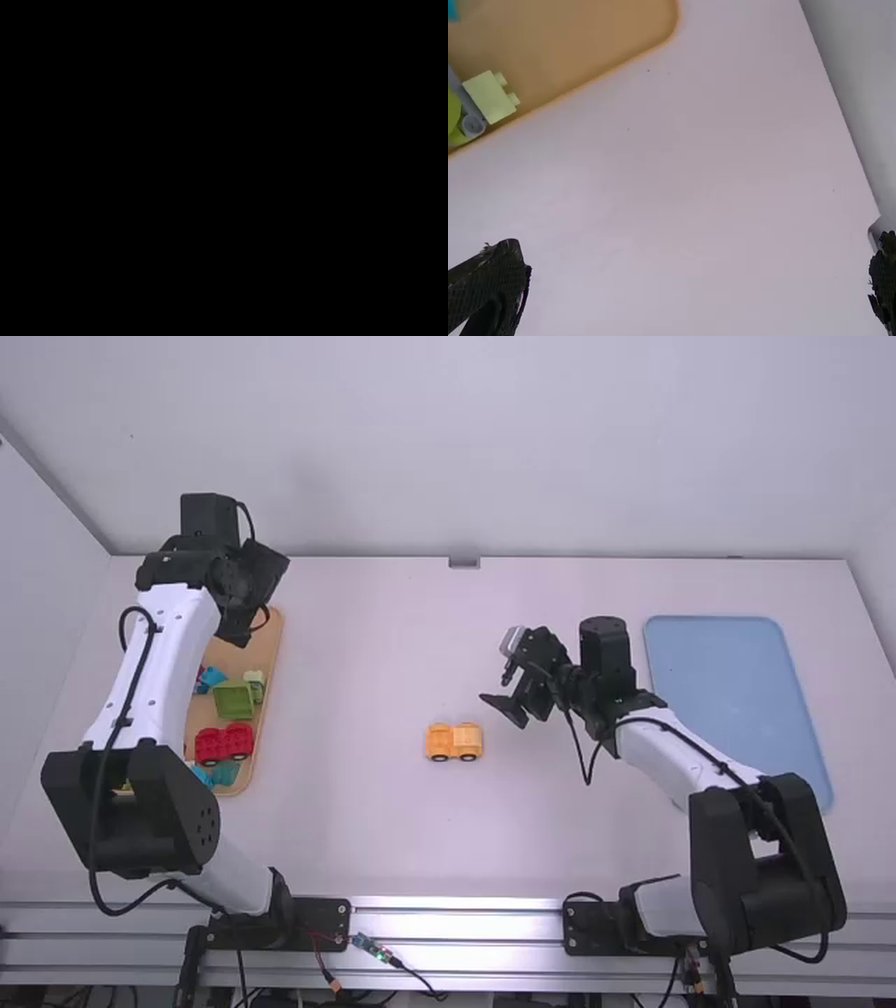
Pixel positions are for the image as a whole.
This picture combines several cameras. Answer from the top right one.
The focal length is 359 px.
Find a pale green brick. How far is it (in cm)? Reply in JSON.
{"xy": [490, 96], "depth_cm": 23.9}
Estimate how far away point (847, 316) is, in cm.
45.5
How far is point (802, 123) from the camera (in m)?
0.397
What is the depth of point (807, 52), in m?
0.392
